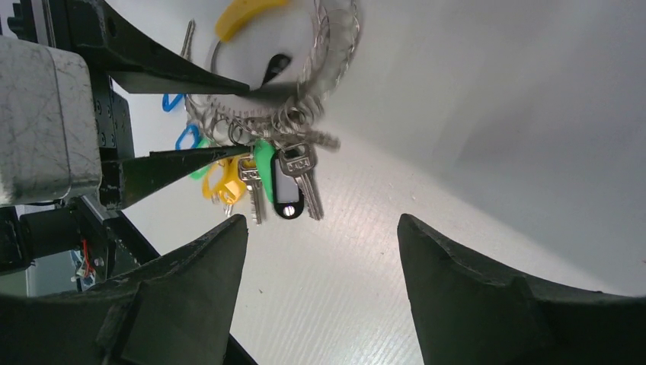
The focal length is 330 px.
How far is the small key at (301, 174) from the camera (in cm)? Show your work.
Real size ≈ 5.1 cm
Endpoints: (294, 144), (312, 218)
Apparent size = √((312 - 294)² + (218 - 144)²) = 76 px
Depth = focal length × real size / apparent size = 330 × 5.1 / 76 = 22.1 cm
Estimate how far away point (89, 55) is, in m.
0.14
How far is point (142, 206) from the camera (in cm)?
37.2
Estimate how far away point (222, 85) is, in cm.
21.2
